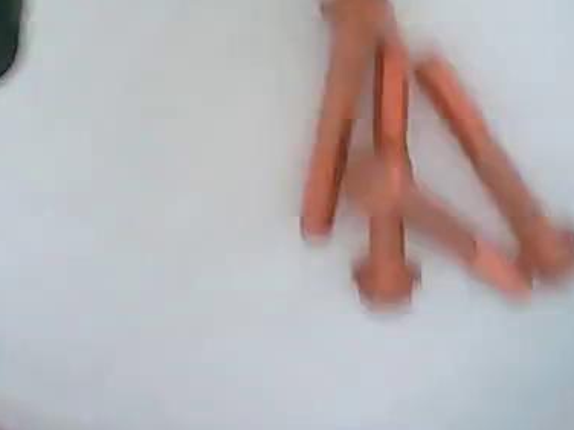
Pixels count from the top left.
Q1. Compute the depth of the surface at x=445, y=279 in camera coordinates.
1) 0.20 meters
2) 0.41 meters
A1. 2

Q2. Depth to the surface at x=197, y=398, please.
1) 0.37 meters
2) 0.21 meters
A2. 1

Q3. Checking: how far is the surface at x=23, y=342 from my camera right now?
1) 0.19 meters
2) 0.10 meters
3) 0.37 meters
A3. 3

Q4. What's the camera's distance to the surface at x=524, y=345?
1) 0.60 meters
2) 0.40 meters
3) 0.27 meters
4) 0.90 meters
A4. 2

